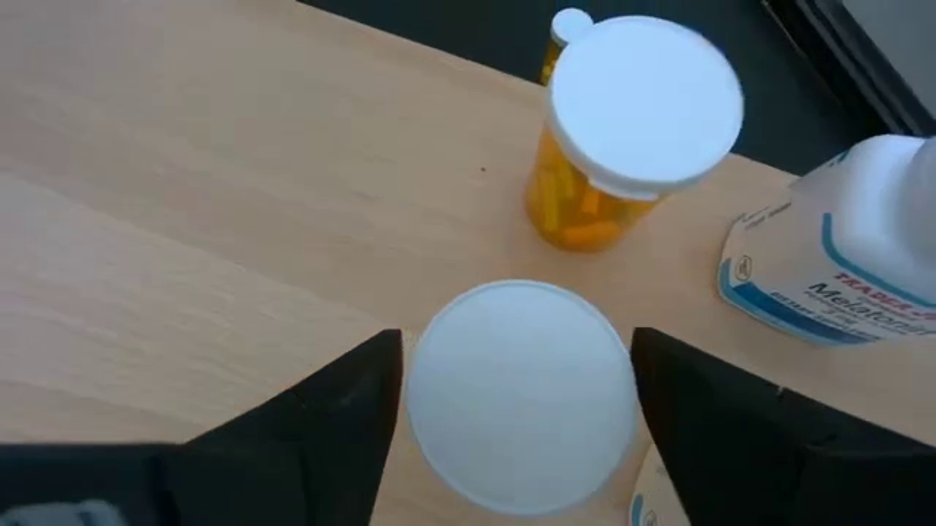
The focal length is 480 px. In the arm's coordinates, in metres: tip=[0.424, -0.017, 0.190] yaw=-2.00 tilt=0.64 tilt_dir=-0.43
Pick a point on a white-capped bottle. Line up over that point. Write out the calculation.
White-capped bottle: at (519, 395)
Going straight down, the gripper lands at: (515, 346)
Error right in the image ~ -0.001 m
Error up in the image ~ -0.012 m
Image right, in the arm's axes = (cos(yaw), sin(yaw)) = (cos(-2.00), sin(-2.00)) = (-0.416, -0.909)
Image up, in the arm's axes = (-sin(yaw), cos(yaw)) = (0.909, -0.416)
Move = error right * image right + error up * image up = -0.001 * (-0.416, -0.909) + (-0.012) * (0.909, -0.416) = (-0.010, 0.006) m
New position = tip + move = (0.424, -0.017) + (-0.010, 0.006) = (0.414, -0.011) m
Length of the move = sqrt((-0.010)**2 + 0.006**2) = 0.012 m
Lined up to begin with (within 0.02 m)? 0.012 < 0.02, so yes
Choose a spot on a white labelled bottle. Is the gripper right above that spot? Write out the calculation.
White labelled bottle: at (848, 249)
Going straight down, the gripper lands at: (515, 346)
Error right in the image ~ 0.080 m
Error up in the image ~ 0.023 m
Image right, in the arm's axes = (cos(yaw), sin(yaw)) = (cos(-2.00), sin(-2.00)) = (-0.416, -0.909)
Image up, in the arm's axes = (-sin(yaw), cos(yaw)) = (0.909, -0.416)
Move = error right * image right + error up * image up = 0.080 * (-0.416, -0.909) + 0.023 * (0.909, -0.416) = (-0.012, -0.082) m
New position = tip + move = (0.424, -0.017) + (-0.012, -0.082) = (0.412, -0.099) m
Length of the move = sqrt((-0.012)**2 + (-0.082)**2) = 0.083 m
Lined up (within 0.02 m)? 0.083 >= 0.02, so no
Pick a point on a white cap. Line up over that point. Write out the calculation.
White cap: at (622, 139)
Going straight down, the gripper lands at: (515, 346)
Error right in the image ~ 0.023 m
Error up in the image ~ 0.045 m
Image right, in the arm's axes = (cos(yaw), sin(yaw)) = (cos(-2.00), sin(-2.00)) = (-0.416, -0.909)
Image up, in the arm's axes = (-sin(yaw), cos(yaw)) = (0.909, -0.416)
Move = error right * image right + error up * image up = 0.023 * (-0.416, -0.909) + 0.045 * (0.909, -0.416) = (0.031, -0.040) m
New position = tip + move = (0.424, -0.017) + (0.031, -0.040) = (0.455, -0.057) m
Length of the move = sqrt(0.031**2 + (-0.040)**2) = 0.051 m
Lined up to begin with (within 0.02 m)? 0.051 >= 0.02, so no
